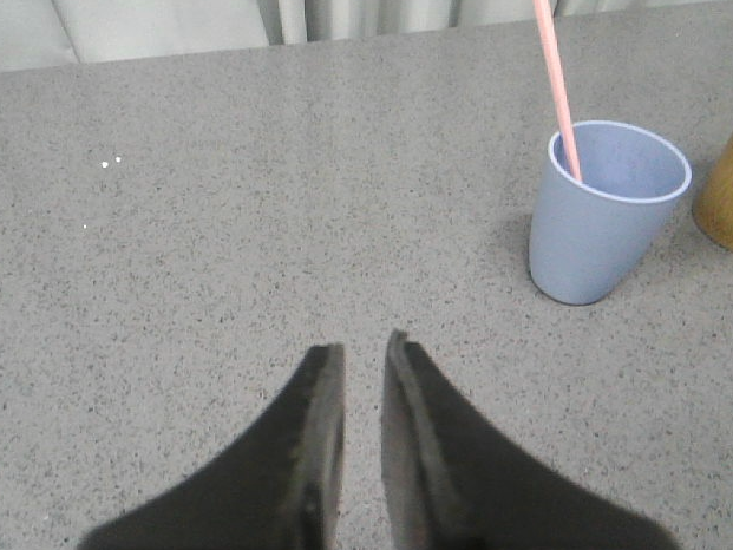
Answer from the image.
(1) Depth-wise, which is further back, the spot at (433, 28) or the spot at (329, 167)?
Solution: spot at (433, 28)
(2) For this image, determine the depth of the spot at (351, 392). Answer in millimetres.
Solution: 346
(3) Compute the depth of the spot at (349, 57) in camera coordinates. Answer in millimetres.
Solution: 615
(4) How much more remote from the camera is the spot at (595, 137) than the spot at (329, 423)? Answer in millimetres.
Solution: 270
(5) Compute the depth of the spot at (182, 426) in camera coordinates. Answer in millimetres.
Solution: 328
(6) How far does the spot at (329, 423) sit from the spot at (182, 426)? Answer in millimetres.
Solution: 263
